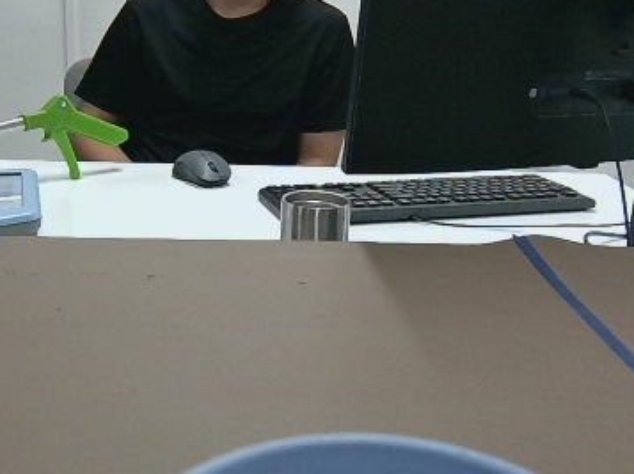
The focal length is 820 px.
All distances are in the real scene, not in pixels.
Kindly provide the distance between the spot at pixel column 425, row 320 and the spot at pixel column 283, row 338. Use a full sentence.
Going straight from the spot at pixel column 425, row 320 to the spot at pixel column 283, row 338 covers 9.2 centimeters.

Kindly provide the distance between the spot at pixel column 423, row 63 and the spot at pixel column 43, row 348. Use a full sentence.
Going straight from the spot at pixel column 423, row 63 to the spot at pixel column 43, row 348 covers 40.0 centimeters.

Kindly provide the distance between the spot at pixel column 432, row 206 and the spot at pixel column 336, row 254. Use a full sentence.
Going straight from the spot at pixel column 432, row 206 to the spot at pixel column 336, row 254 covers 49.5 centimeters.

how far past the spot at pixel column 336, row 254 is the spot at pixel column 432, row 206, depth-wise
Use a full sentence.
With the spot at pixel column 336, row 254 set to zero depth, the spot at pixel column 432, row 206 sits at 47.4 centimeters.

How do the spot at pixel column 283, row 338 and the spot at pixel column 464, row 268 compare, which is closer to the camera? Use a full sentence.
Between the spot at pixel column 283, row 338 and the spot at pixel column 464, row 268, the one closer to the camera is the spot at pixel column 283, row 338.

Give me the depth of the spot at pixel column 423, row 63. Use a full sentence.
The image puts the spot at pixel column 423, row 63 at a depth of 68.6 centimeters.

